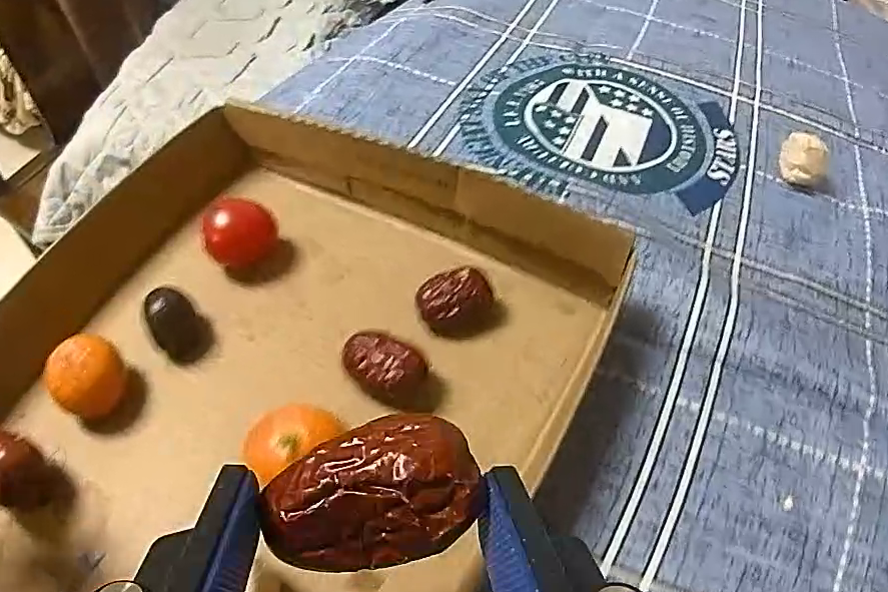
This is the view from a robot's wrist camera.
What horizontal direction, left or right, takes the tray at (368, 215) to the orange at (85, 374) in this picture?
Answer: left
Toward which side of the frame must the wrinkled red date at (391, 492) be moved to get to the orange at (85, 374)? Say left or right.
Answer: left
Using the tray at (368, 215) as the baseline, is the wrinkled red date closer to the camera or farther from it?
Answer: closer
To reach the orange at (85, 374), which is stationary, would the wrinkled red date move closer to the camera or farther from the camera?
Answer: farther
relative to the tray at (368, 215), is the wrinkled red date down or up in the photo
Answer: down
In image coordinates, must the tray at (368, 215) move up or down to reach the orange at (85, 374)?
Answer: down
